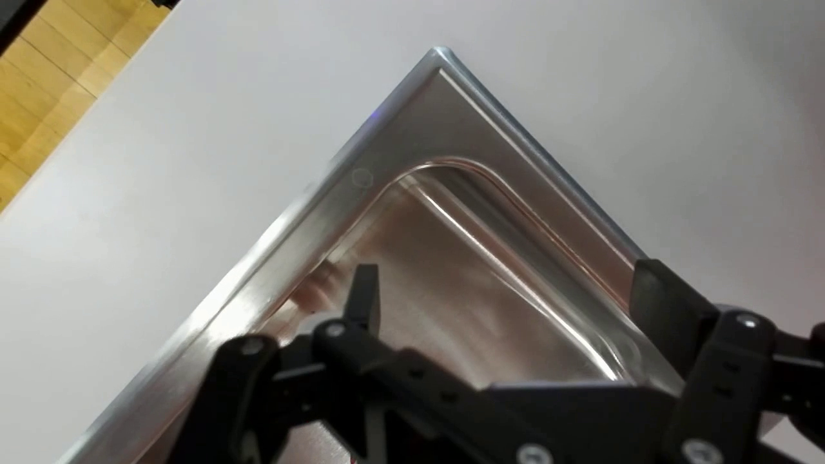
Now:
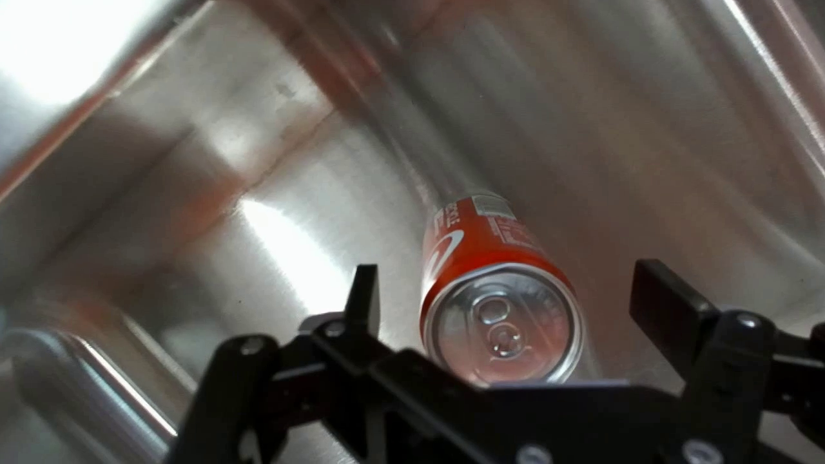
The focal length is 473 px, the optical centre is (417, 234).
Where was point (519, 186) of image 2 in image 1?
hidden
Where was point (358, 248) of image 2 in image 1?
hidden
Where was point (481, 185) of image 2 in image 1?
hidden
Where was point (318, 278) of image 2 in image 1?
hidden
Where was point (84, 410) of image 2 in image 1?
out of view
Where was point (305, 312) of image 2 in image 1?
hidden
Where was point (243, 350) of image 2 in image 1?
on the gripper
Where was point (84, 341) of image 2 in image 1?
out of view
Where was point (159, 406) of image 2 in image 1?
out of view
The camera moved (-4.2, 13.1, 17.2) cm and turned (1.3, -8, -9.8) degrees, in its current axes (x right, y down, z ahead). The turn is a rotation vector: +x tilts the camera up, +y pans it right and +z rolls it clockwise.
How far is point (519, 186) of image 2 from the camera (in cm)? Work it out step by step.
Same point in image 1: hidden, so can't triangulate
Depth by eye: about 23.2 cm
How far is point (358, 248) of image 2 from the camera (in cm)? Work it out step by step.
Same point in image 1: hidden, so can't triangulate
Depth by eye: about 24.1 cm
